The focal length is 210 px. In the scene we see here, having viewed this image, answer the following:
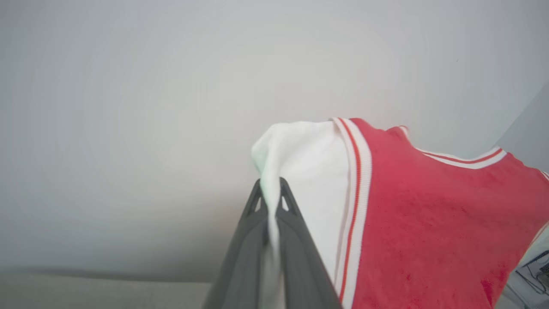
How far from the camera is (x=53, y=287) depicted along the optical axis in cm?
23.1
